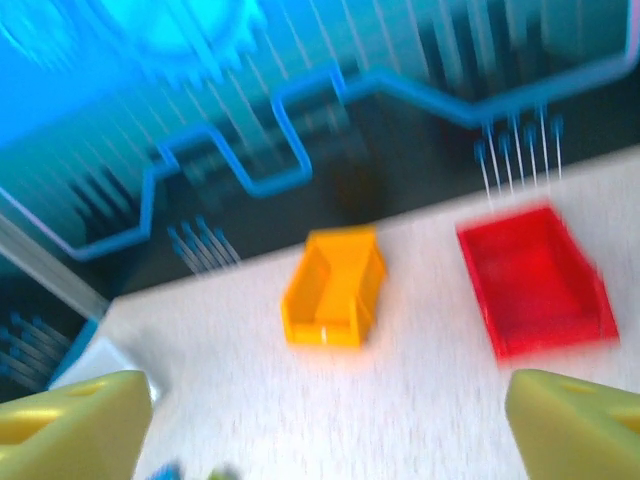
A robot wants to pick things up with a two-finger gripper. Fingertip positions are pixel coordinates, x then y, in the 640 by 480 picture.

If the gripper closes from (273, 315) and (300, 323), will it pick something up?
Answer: No

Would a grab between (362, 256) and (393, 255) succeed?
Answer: No

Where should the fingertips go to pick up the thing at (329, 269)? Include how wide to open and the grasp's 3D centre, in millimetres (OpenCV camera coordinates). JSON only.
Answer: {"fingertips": [[350, 287], [384, 284]], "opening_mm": 53, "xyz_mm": [66, 61, 573]}

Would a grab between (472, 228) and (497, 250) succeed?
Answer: Yes

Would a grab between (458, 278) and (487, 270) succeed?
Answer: Yes

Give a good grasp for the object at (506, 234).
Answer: [[467, 290], [488, 289]]

